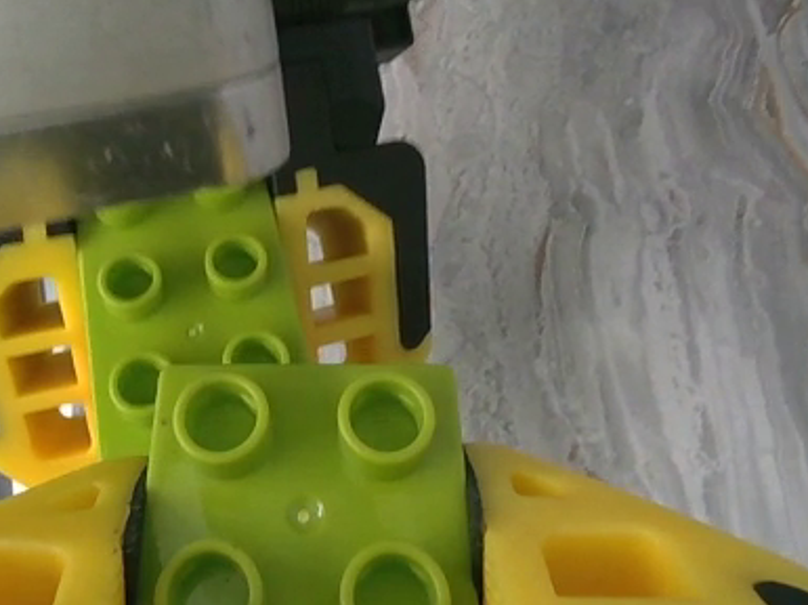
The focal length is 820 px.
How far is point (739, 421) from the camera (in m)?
0.22
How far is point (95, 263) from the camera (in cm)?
12.5
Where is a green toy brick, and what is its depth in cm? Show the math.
Pixel: (305, 551)
Edge pixels: (145, 527), (466, 527)
Apparent span = 466 - 145 = 321 px
True span ~ 3.1 cm
Depth = focal length * true span / apparent span = 820 * 3.1 / 321 = 7.9 cm
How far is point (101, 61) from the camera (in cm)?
6.6
